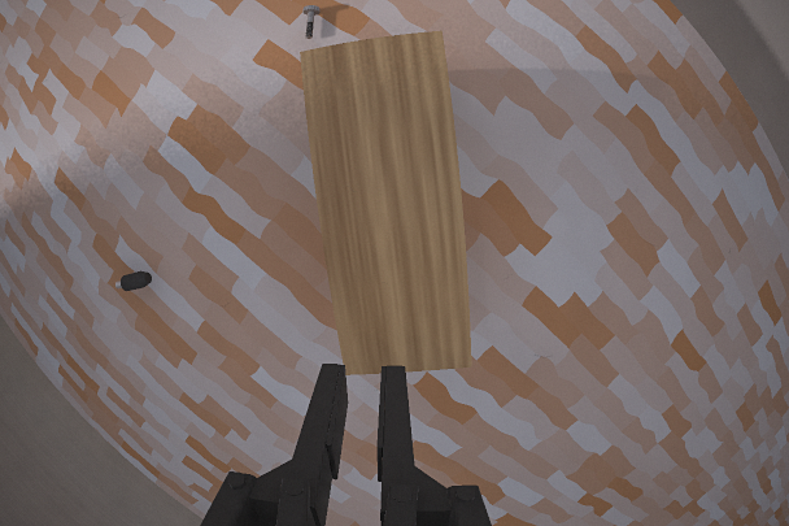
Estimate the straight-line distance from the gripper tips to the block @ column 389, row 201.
Approximately 0.069 m.

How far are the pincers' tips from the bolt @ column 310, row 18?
Approximately 0.190 m.

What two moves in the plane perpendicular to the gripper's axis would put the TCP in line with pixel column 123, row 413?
Left by 0.242 m and down by 0.144 m.

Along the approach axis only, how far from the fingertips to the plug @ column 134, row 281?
Approximately 0.094 m.

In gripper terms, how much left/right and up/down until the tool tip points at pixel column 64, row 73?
Left by 0.261 m and up by 0.154 m.

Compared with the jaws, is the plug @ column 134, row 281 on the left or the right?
Left.

